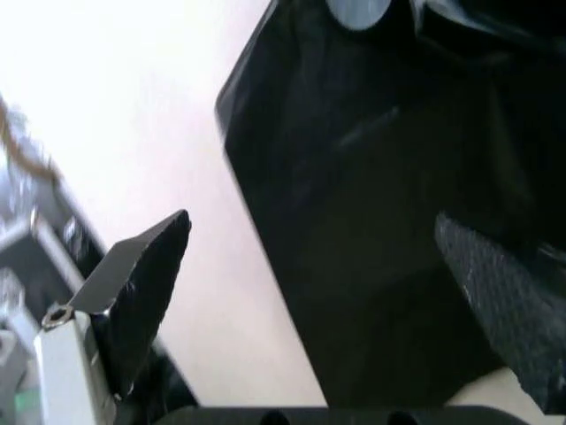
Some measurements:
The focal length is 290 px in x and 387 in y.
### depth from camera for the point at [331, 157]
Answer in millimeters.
Depth: 237 millimeters.

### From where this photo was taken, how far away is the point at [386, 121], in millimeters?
Estimated at 220 millimeters.

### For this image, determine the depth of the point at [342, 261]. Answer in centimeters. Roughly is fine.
26 centimeters from the camera.

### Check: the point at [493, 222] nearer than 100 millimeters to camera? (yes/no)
no

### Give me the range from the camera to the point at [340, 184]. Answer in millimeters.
Depth: 242 millimeters.

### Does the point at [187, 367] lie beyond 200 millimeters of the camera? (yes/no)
yes

